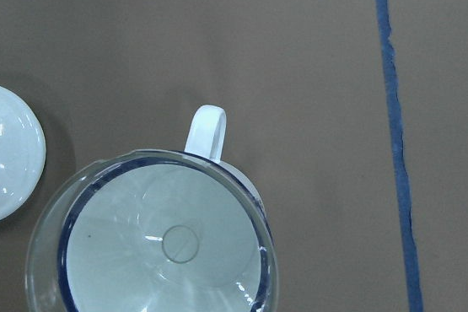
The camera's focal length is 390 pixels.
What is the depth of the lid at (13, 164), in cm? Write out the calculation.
Real size ≈ 9.1 cm
Opposite edges: (13, 93), (13, 212)
Size in pixels = 212 - 93 = 119 px
Depth = focal length * real size / size in pixels = 390 * 9.1 / 119 = 29.8 cm
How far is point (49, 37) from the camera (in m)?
0.311
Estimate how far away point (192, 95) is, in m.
0.299
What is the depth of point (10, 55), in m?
0.313
